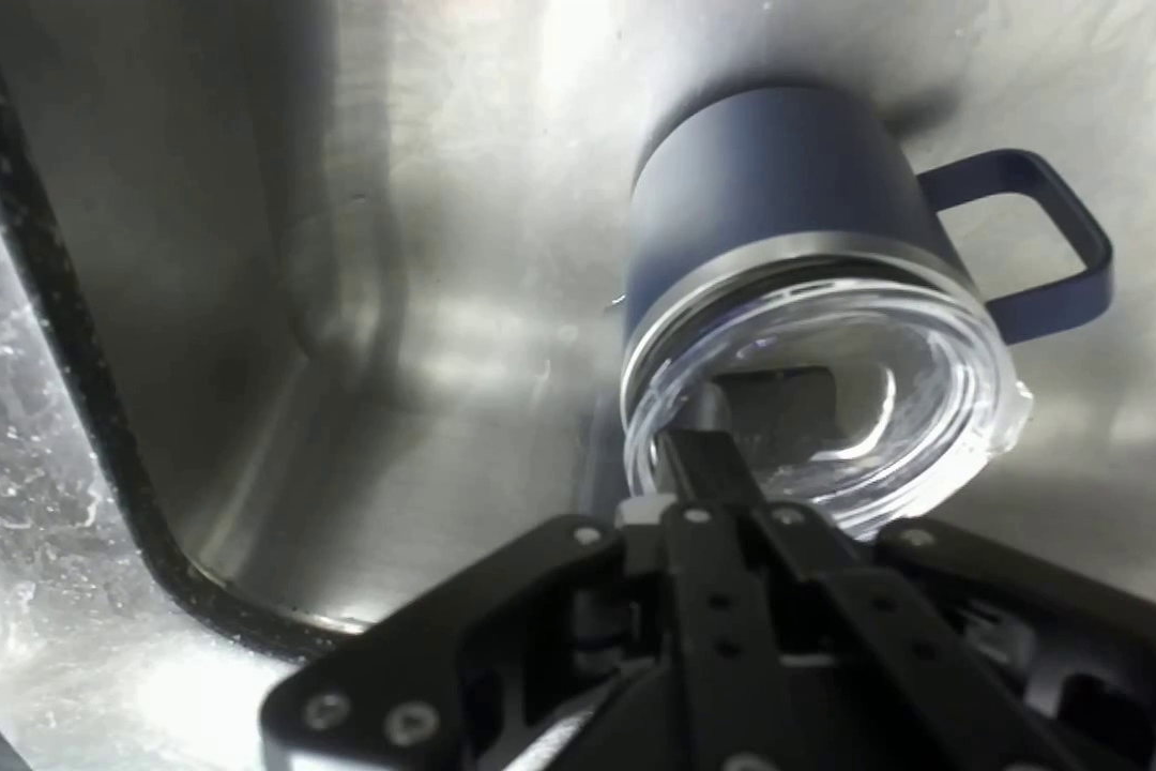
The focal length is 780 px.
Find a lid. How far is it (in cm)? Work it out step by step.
Position in the image: (848, 371)
Edges: (656, 363), (1016, 436)
Span in the image = √((1016 - 656)² + (436 - 363)²) = 367 px
Real span ≈ 8.7 cm
Distance from the camera = focal length · real span / span in the image = 780 · 8.7 / 367 = 18.5 cm
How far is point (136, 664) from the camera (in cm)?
23.3
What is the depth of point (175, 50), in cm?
17.4
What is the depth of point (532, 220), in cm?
27.6
